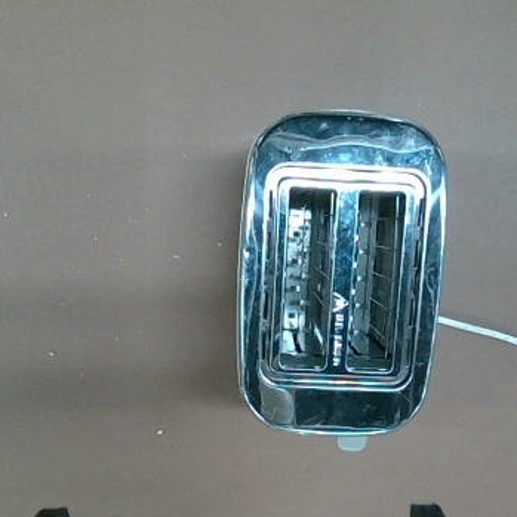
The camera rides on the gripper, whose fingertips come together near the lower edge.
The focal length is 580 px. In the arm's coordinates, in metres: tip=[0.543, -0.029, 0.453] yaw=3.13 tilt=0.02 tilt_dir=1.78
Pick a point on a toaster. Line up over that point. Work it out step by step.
Toaster: at (344, 297)
Going straight down, the gripper lands at: (260, 335)
Offset right in the image ~ 0.065 m
Offset up in the image ~ 0.029 m
Image right, in the arm's axes = (cos(yaw), sin(yaw)) = (cos(3.13), sin(3.13)) = (-1.000, 0.012)
Image up, in the arm's axes = (-sin(yaw), cos(yaw)) = (-0.012, -1.000)
Move = offset right * image right + offset up * image up = 0.065 * (-1.000, 0.012) + 0.029 * (-0.012, -1.000) = (-0.065, -0.028) m
New position = tip + move = (0.543, -0.029) + (-0.065, -0.028) = (0.478, -0.057) m
Distance to move = sqrt((-0.065)**2 + (-0.028)**2) = 0.071 m
Lined up before moving (within 0.02 m)? 0.071 >= 0.02, so no
